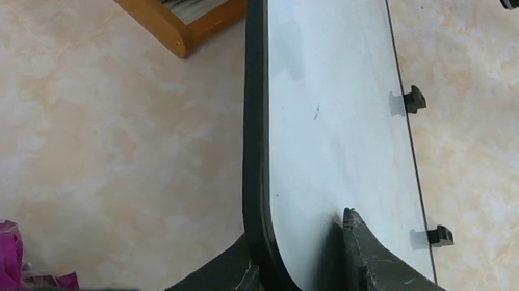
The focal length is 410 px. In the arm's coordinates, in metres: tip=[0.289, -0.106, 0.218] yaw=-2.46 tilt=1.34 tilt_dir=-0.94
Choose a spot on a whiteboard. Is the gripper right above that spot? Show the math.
Whiteboard: pixel (333, 107)
Going straight down, the gripper lands at: (308, 222)
Error right in the image ≈ 0.012 m
Error up in the image ≈ 0.052 m
Image right, in the arm's axes = (cos(yaw), sin(yaw)) = (cos(-2.46), sin(-2.46)) = (-0.777, -0.630)
Image up, in the arm's axes = (-sin(yaw), cos(yaw)) = (0.630, -0.777)
Move = error right * image right + error up * image up = 0.012 * (-0.777, -0.630) + 0.052 * (0.630, -0.777) = (0.023, -0.048) m
Target = tip + move = (0.289, -0.106) + (0.023, -0.048) = (0.312, -0.154) m
Length of the move = sqrt(0.023^2 + (-0.048)^2) = 0.053 m
Lined up (within 0.02 m)? 0.053 >= 0.02, so no
